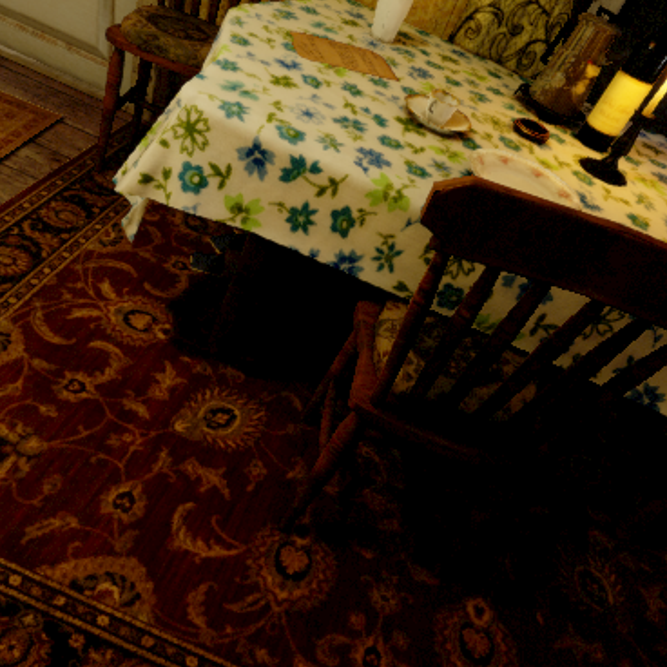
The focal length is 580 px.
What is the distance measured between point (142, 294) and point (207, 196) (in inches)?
30.7

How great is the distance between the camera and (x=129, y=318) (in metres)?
1.96

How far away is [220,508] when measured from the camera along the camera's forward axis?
156cm

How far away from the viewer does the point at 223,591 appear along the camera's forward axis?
140 centimetres

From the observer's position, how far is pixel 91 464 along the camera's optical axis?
4.99ft

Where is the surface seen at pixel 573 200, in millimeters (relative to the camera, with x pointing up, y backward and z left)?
(317, -1511, -580)

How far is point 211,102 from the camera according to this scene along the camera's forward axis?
1.35 meters

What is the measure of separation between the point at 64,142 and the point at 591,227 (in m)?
2.43

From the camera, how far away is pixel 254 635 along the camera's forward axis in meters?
1.35

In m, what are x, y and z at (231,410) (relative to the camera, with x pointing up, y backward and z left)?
(-0.25, -1.82, 0.33)

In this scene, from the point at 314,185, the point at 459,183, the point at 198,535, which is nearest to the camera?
the point at 459,183

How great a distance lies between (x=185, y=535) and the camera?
1.47 meters

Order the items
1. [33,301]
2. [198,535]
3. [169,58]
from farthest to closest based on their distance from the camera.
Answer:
1. [169,58]
2. [33,301]
3. [198,535]

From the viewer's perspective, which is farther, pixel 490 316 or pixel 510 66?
pixel 510 66

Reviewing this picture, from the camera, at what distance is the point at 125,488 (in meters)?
1.51

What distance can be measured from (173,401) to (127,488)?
0.34 metres

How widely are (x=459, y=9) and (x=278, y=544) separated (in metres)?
2.10

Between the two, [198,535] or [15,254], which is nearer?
[198,535]

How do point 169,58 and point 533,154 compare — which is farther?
point 169,58

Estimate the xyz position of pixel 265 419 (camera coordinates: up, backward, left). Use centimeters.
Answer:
(-28, -184, 23)

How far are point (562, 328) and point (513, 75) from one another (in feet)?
5.15

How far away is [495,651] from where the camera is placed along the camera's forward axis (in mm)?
1538

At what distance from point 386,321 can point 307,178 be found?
15.0 inches
